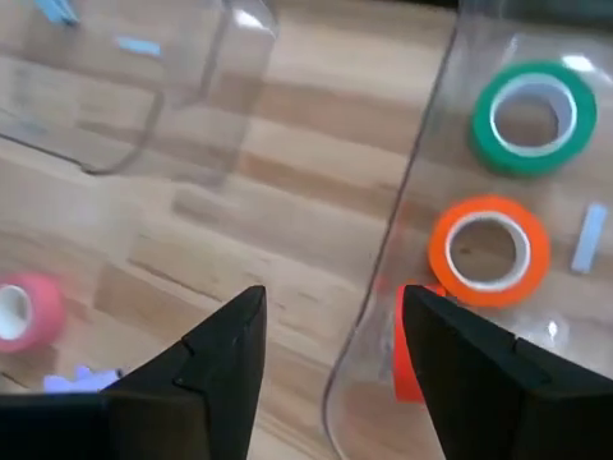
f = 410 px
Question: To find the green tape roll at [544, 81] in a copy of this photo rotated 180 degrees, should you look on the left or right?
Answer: Left.

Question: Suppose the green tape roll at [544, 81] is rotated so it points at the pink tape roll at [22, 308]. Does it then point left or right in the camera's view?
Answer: Left.

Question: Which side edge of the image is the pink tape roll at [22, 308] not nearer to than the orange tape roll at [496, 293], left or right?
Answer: Right.

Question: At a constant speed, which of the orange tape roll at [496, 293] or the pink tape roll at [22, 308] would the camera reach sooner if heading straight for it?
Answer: The orange tape roll.

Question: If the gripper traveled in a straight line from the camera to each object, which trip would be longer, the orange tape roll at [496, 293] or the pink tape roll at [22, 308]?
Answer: The pink tape roll.

